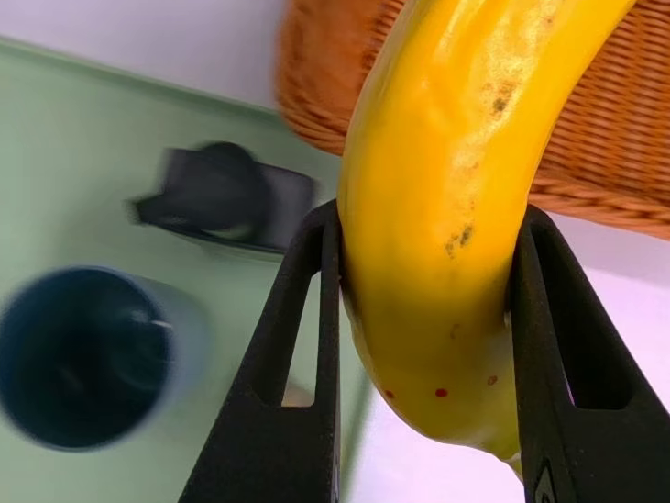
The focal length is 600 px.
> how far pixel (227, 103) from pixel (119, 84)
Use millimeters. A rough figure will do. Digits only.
65
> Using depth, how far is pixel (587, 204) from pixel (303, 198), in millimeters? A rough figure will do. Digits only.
128
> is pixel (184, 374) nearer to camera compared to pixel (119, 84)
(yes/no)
Yes
